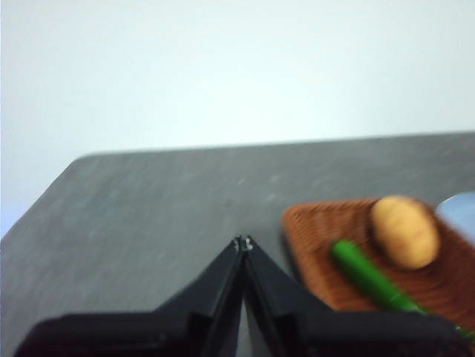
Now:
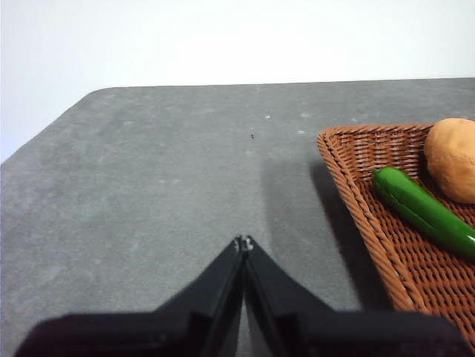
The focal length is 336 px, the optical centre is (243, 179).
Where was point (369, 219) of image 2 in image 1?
hidden
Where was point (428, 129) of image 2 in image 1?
[373, 204]
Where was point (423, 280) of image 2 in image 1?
hidden
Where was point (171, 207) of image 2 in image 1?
[158, 283]
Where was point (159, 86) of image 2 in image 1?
[140, 151]
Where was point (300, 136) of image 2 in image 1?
[270, 202]
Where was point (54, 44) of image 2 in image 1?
[41, 118]
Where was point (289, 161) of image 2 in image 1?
[261, 229]
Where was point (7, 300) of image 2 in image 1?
out of view
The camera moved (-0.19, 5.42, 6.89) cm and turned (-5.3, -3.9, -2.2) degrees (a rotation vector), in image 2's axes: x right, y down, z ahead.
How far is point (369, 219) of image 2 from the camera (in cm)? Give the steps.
Match in image 1: hidden, so can't triangulate
Depth ≈ 24.0 cm
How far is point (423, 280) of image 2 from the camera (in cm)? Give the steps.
Match in image 1: hidden, so can't triangulate
Depth ≈ 25.8 cm
